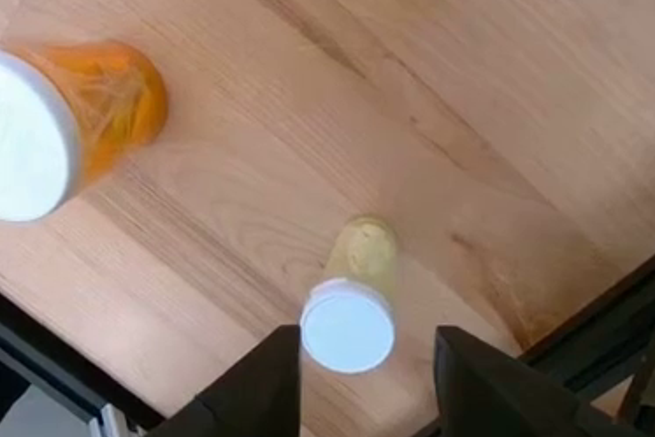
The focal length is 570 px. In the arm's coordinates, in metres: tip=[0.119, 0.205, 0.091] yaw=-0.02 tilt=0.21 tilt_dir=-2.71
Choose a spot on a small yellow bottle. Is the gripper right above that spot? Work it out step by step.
Small yellow bottle: at (350, 309)
Spot straight below the gripper: (407, 181)
Error right in the picture ~ -0.010 m
Error up in the picture ~ -0.015 m
Picture right, in the arm's axes = (cos(yaw), sin(yaw)) = (cos(-0.02), sin(-0.02)) = (1.000, -0.020)
Picture up, in the arm's axes = (-sin(yaw), cos(yaw)) = (0.020, 1.000)
Move = error right * picture right + error up * picture up = -0.010 * (1.000, -0.020) + (-0.015) * (0.020, 1.000) = (-0.010, -0.015) m
Target = tip + move = (0.119, 0.205) + (-0.010, -0.015) = (0.109, 0.190) m
Length of the move = sqrt((-0.010)**2 + (-0.015)**2) = 0.018 m
Lined up (within 0.02 m)? 0.018 < 0.02, so yes
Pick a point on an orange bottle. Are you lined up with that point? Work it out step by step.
Orange bottle: at (25, 120)
Spot straight below the gripper: (407, 181)
Error right in the picture ~ -0.090 m
Error up in the picture ~ 0.033 m
Picture right, in the arm's axes = (cos(yaw), sin(yaw)) = (cos(-0.02), sin(-0.02)) = (1.000, -0.020)
Picture up, in the arm's axes = (-sin(yaw), cos(yaw)) = (0.020, 1.000)
Move = error right * picture right + error up * picture up = -0.090 * (1.000, -0.020) + 0.033 * (0.020, 1.000) = (-0.089, 0.035) m
Target = tip + move = (0.119, 0.205) + (-0.089, 0.035) = (0.030, 0.240) m
Length of the move = sqrt((-0.089)**2 + 0.035**2) = 0.096 m
Lined up (within 0.02 m)? 0.096 >= 0.02, so no
